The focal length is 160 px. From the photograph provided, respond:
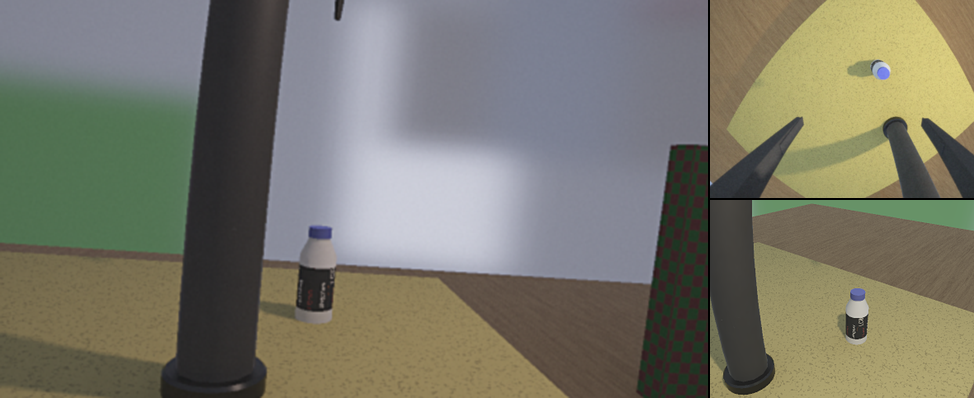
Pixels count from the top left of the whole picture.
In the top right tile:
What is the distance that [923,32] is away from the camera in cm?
41.9

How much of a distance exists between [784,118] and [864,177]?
1.402 ft

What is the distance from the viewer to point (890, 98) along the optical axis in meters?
0.505

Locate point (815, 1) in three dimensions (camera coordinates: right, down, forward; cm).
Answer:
(-26.4, -85.7, 119.8)

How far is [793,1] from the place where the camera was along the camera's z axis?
3.967 ft

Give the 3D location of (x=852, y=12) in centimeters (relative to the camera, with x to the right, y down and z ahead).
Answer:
(2.8, -26.1, 42.5)

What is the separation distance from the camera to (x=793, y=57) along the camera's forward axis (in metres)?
0.491

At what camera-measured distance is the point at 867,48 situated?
18.05 inches

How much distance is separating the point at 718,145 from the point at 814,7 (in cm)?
254.4

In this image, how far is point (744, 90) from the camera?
156.8cm

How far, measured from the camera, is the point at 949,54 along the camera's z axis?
1.409ft

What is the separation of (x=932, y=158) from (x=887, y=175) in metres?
1.424

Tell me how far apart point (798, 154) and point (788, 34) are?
1.125m

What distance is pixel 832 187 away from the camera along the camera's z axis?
68.4 cm

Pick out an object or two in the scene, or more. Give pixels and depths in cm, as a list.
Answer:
- bottle [880, 69]: 36.1 cm
